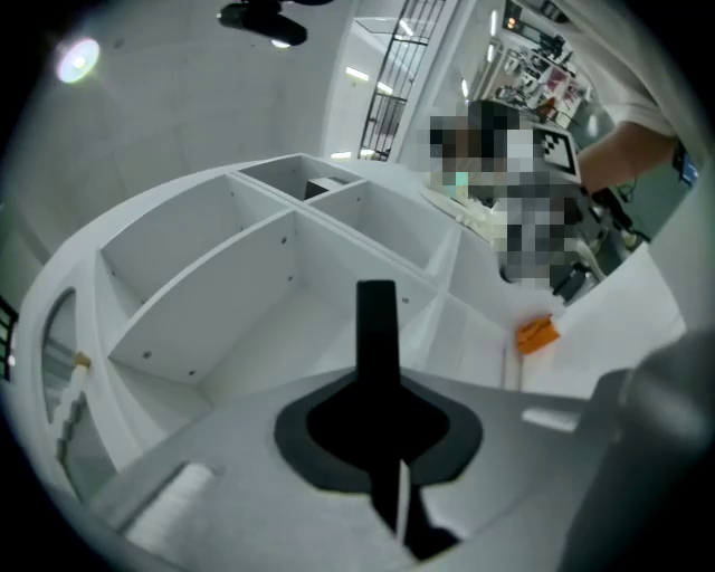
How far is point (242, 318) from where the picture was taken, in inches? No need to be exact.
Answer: It's 13 inches away.
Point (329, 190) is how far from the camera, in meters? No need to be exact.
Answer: 0.41 meters, roughly.
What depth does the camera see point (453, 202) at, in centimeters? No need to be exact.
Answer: 124 centimeters from the camera.
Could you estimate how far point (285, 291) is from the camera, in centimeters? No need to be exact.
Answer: 44 centimeters or so.
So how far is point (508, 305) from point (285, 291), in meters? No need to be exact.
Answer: My estimate is 0.74 meters.
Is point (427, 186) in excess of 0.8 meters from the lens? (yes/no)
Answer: Yes.
